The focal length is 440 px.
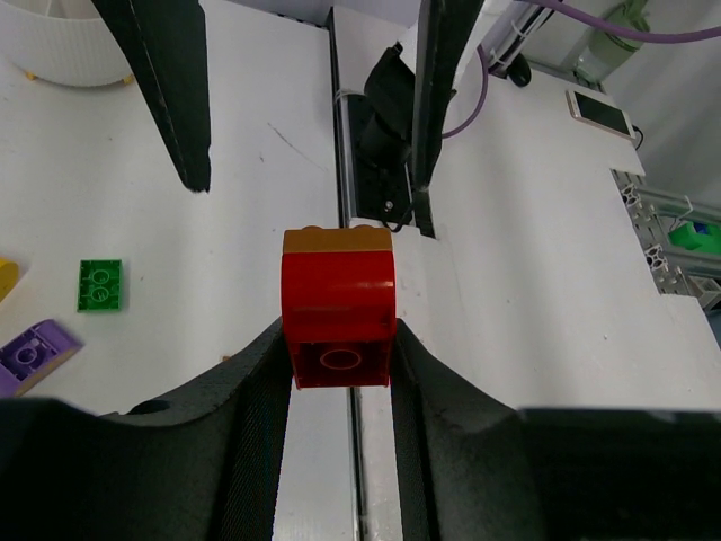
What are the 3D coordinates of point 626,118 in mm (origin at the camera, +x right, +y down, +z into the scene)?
(530, -305, 862)

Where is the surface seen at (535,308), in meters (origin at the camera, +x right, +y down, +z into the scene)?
(0.228, 0.045, 0.568)

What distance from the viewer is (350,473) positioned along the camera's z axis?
15.51 inches

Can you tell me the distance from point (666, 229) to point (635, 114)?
1.375 ft

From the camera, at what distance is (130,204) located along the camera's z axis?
0.429m

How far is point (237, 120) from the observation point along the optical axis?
1.712ft

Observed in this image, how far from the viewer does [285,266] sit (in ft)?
0.398

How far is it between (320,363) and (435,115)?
8.1 cm

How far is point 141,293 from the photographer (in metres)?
0.397

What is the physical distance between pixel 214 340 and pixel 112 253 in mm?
125

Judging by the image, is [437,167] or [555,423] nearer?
[555,423]

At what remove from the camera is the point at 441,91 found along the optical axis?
118 millimetres

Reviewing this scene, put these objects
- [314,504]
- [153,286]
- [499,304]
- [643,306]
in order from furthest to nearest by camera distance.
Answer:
[643,306]
[499,304]
[153,286]
[314,504]

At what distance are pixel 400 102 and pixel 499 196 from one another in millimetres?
254

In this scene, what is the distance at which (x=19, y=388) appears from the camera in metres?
0.321

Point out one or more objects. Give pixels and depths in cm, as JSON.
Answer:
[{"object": "red brick", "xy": [338, 309], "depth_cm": 12.0}]

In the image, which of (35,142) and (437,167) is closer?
(35,142)

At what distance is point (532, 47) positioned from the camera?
0.832 m
